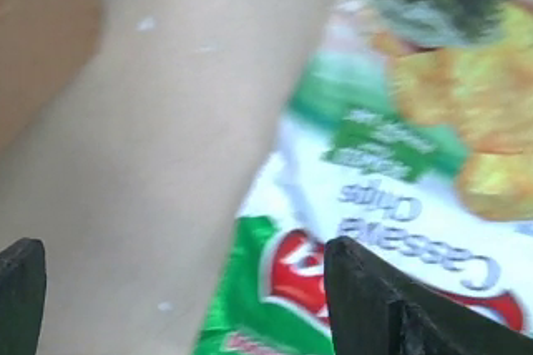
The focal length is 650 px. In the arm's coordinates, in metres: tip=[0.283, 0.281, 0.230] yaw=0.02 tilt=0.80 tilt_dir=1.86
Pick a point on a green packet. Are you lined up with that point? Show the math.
Green packet: pixel (493, 116)
Going straight down, the gripper lands at: (287, 165)
Error right in the picture ≈ 0.094 m
Error up in the picture ≈ 0.024 m
Picture right, in the arm's axes = (cos(yaw), sin(yaw)) = (cos(0.02), sin(0.02)) = (1.000, 0.020)
Picture up, in the arm's axes = (-sin(yaw), cos(yaw)) = (-0.020, 1.000)
Move = error right * picture right + error up * picture up = 0.094 * (1.000, 0.020) + 0.024 * (-0.020, 1.000) = (0.094, 0.026) m
Goal = tip + move = (0.283, 0.281) + (0.094, 0.026) = (0.377, 0.307) m
Distance to move = sqrt(0.094^2 + 0.026^2) = 0.098 m
Lined up (within 0.02 m)? 0.098 >= 0.02, so no
